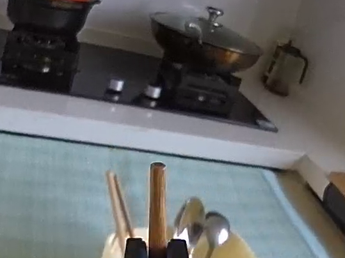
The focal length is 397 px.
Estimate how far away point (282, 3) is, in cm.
130.0
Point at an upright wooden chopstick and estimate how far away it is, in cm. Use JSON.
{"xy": [156, 213], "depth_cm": 14.3}
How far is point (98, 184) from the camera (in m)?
0.667
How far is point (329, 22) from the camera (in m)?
1.153
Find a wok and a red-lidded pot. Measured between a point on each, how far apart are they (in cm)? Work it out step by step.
Wok: pixel (207, 41), depth ≈ 90.1 cm
Red-lidded pot: pixel (50, 2), depth ≈ 83.1 cm
Difference in the image plane ≈ 36.7 cm
Depth difference = 90.1 - 83.1 = 7.0 cm
Straight-line distance = √(difference in the image plane² + depth difference²) = √(36.7² + 7.0²) = 37.4 cm
